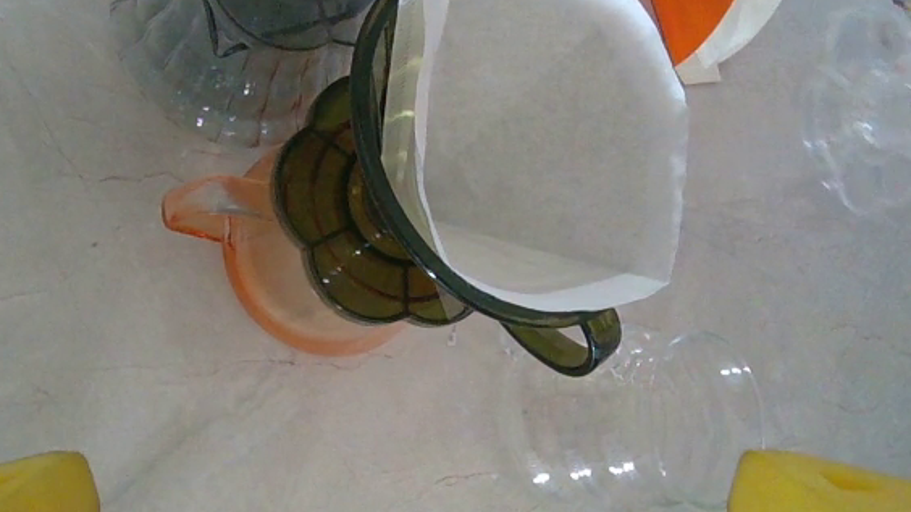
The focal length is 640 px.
1. If the gripper were directly over the paper filter seen at [546, 133] but should be over the orange cup seen at [259, 280], which way should it shift to correct the error, left or right?
left
2. From the camera's view, can you rule out the paper filter seen at [546, 133] being to the right of the orange cup seen at [259, 280]?
no
3. In pixel coordinates where y counts downward from the top row, which of the dark dripper seen at [385, 268] or the paper filter seen at [546, 133] has the smaller y value?
the paper filter
